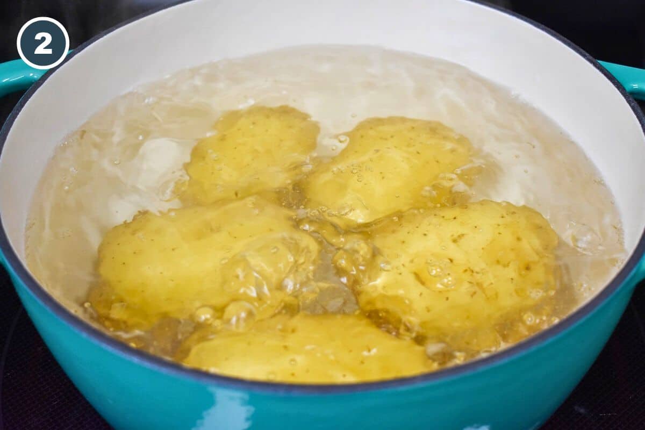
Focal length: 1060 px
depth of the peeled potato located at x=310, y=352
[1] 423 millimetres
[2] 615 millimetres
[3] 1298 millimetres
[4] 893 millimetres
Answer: 1
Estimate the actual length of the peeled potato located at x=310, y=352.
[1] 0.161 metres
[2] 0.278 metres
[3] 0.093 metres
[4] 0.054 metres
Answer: 3
